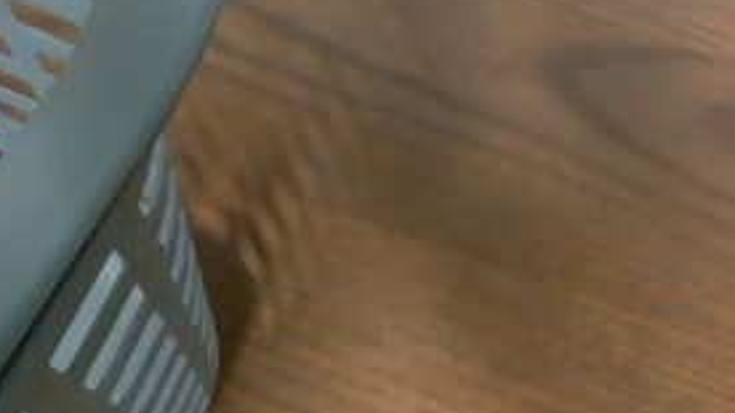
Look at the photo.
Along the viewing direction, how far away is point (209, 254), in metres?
0.406 m
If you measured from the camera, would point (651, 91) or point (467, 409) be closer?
point (467, 409)
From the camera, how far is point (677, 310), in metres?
0.388 m
